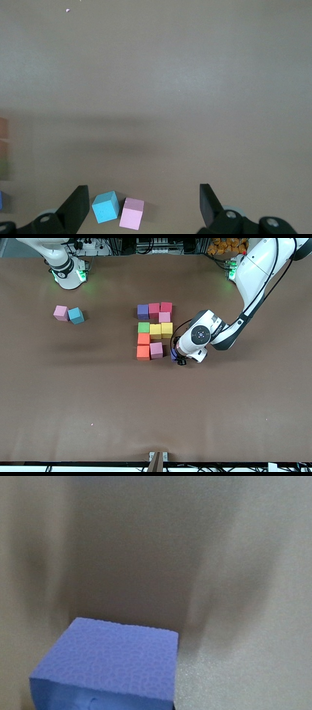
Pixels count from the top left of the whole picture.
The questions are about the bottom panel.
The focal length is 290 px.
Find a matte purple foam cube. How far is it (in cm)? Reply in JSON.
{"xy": [107, 686], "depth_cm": 11.6}
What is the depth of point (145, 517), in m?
0.150
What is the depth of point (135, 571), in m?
0.160
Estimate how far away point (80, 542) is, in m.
0.161
